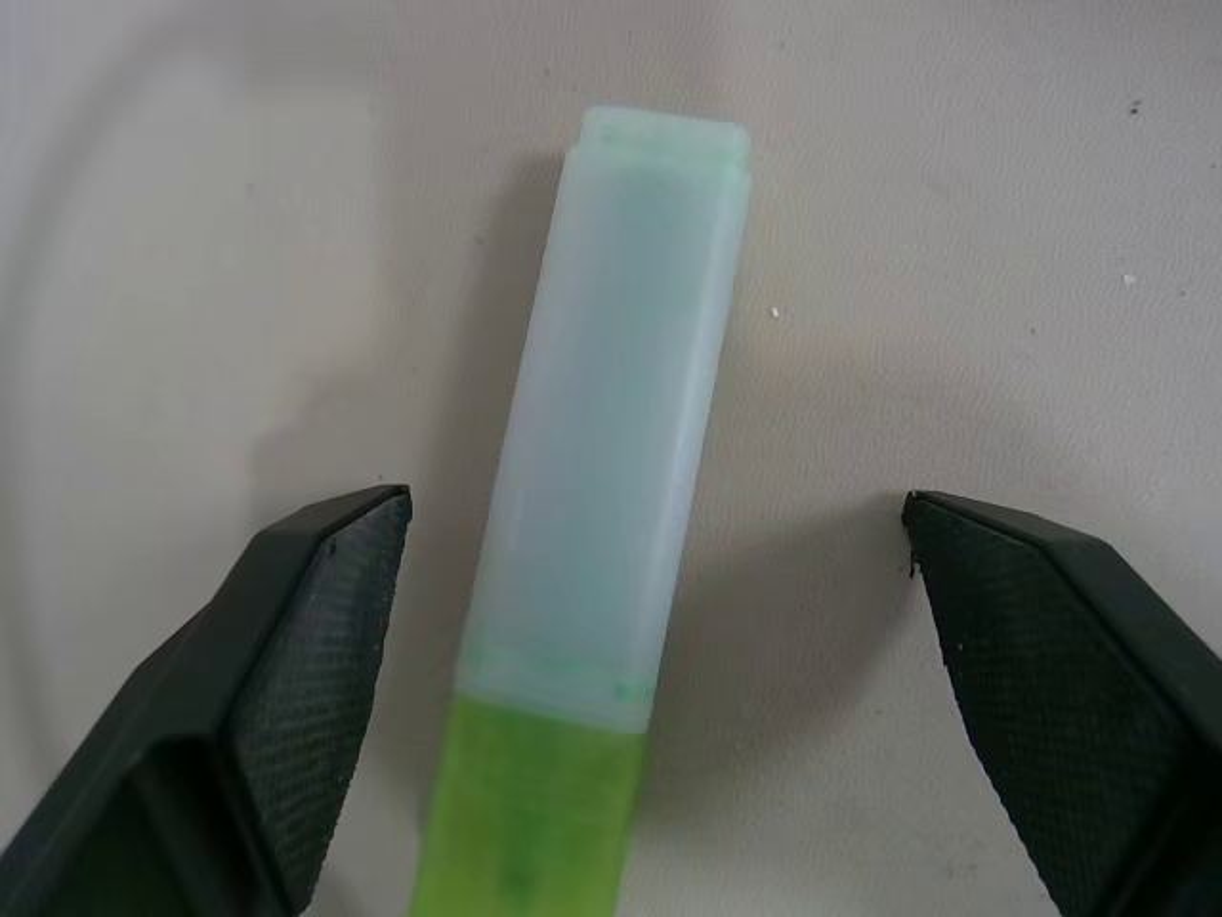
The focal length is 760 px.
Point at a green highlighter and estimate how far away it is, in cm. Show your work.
Position in the image: (600, 518)
Opposite edges: (492, 504), (683, 541)
Apparent size = √((683 - 492)² + (541 - 504)²) = 195 px
Physical size ≈ 2.4 cm
Distance from the camera = focal length × physical size / apparent size = 760 × 2.4 / 195 = 9.4 cm
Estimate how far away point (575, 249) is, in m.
0.091
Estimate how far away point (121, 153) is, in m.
0.115
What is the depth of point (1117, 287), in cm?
10.0
